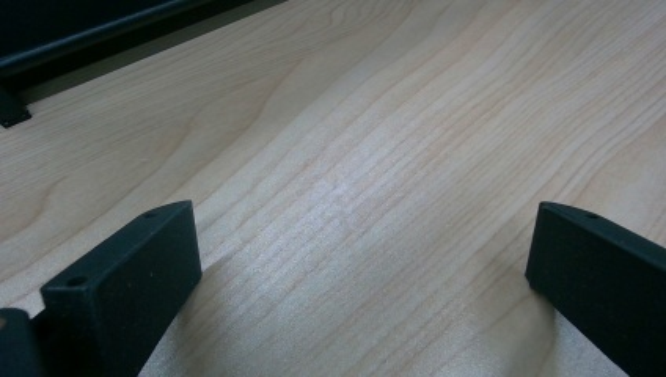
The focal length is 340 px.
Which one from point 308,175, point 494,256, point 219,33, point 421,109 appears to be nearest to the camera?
point 494,256

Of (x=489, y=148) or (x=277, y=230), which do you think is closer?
(x=277, y=230)

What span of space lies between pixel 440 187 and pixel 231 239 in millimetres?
81

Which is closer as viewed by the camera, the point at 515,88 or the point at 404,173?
the point at 404,173

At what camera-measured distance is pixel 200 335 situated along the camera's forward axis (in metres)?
0.099

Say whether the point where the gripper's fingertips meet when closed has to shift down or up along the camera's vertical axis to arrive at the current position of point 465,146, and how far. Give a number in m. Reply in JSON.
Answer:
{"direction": "up", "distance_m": 0.026}

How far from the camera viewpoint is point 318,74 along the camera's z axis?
179 mm

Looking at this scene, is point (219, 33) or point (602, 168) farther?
point (219, 33)

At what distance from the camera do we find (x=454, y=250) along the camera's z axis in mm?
118

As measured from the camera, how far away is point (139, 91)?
0.558ft

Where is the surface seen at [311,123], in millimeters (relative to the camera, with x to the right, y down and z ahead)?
(-10, -30, 156)

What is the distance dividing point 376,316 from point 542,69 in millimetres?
165

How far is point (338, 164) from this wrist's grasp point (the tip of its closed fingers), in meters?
0.034

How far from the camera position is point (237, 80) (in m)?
0.176

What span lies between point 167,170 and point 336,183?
0.069m

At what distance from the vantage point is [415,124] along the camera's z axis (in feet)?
0.511

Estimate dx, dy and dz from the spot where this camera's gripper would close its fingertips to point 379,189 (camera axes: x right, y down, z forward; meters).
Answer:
(0.008, -0.007, 0.020)

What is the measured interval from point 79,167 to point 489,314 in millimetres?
164

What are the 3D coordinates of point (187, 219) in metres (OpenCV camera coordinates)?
(-0.036, 0.007, 0.083)

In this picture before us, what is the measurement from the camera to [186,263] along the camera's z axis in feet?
0.272

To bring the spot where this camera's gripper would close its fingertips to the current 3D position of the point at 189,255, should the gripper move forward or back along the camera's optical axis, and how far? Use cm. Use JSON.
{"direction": "back", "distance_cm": 2.9}

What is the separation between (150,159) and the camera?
14.2cm

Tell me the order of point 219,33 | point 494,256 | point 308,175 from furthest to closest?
point 219,33
point 308,175
point 494,256

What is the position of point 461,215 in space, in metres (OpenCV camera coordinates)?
(0.047, 0.010, 0.126)

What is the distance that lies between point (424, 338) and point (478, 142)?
89 millimetres

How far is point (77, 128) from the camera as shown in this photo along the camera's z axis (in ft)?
0.505

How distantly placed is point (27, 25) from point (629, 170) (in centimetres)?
27.9
